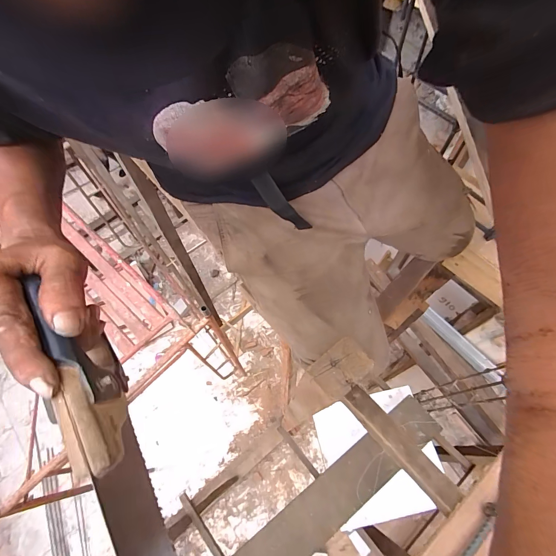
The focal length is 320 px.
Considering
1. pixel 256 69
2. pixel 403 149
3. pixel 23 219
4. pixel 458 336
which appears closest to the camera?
pixel 256 69

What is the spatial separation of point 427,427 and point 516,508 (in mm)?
1638

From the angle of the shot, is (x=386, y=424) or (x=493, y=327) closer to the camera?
(x=386, y=424)

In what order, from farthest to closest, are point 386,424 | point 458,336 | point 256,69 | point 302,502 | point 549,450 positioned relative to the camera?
point 458,336 → point 302,502 → point 386,424 → point 256,69 → point 549,450

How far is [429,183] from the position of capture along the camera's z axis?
0.52 m

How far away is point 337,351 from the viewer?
369 mm

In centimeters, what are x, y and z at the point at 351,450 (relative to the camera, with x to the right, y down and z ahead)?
(32.5, 75.8, 140.9)

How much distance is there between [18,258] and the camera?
21.8 centimetres

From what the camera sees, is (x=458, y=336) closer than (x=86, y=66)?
No

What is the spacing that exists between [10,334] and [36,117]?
17.3cm

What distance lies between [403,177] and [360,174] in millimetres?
81

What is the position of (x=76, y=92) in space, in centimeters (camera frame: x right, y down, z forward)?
(-13.4, -12.4, 21.6)

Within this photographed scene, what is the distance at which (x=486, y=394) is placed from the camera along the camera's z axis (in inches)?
58.01

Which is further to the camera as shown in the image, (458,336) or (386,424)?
(458,336)

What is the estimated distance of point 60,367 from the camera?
7.74 inches

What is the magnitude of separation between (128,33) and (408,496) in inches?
65.59

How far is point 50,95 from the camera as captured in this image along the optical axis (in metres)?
0.22

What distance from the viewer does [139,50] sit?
0.632 feet

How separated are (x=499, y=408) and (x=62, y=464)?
1.95 m

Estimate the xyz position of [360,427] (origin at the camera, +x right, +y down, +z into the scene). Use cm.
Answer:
(39.1, 70.4, 151.9)

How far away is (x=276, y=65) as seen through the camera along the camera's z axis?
0.19 m

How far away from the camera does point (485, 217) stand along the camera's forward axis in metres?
0.67

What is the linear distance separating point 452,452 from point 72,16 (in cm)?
182.0
